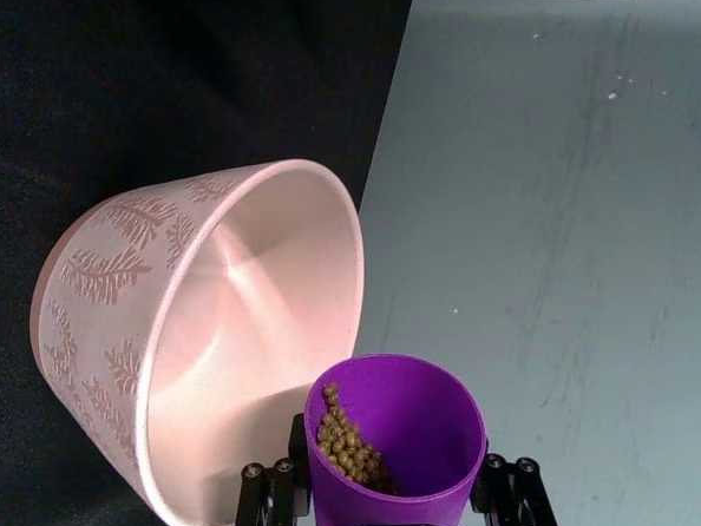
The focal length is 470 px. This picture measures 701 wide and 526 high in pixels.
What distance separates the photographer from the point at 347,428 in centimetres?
15.9

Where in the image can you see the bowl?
(155,366)

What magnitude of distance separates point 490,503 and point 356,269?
0.12 meters

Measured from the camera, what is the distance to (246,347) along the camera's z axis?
231 mm

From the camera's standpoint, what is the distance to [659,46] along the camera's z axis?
597mm

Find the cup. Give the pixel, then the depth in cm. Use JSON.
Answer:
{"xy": [398, 439], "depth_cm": 16.2}

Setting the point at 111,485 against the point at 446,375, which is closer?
the point at 446,375

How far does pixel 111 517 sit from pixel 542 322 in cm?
52.6

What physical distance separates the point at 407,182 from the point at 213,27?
1.657 ft

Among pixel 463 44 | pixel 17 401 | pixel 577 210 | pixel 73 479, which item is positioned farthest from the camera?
pixel 463 44

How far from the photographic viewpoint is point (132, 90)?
7.30 inches

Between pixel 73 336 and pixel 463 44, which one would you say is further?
pixel 463 44

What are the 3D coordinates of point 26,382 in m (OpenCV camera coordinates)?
(-0.113, 0.042, 0.162)

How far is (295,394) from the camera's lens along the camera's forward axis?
21.9 cm

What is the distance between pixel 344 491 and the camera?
122mm

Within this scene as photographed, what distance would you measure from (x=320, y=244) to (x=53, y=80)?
0.391 ft

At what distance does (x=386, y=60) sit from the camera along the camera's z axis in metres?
0.38

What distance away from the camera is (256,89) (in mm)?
248

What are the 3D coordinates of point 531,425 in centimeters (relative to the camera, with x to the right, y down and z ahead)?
(22.7, 20.4, 58.0)
